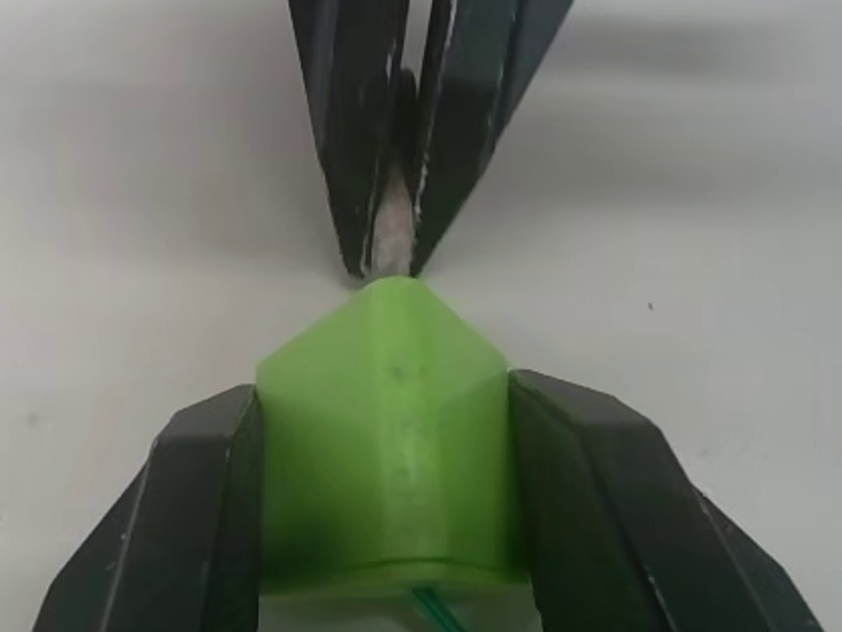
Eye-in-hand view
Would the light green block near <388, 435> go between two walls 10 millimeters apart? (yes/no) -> No.
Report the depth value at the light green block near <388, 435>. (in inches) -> 3.1 inches.
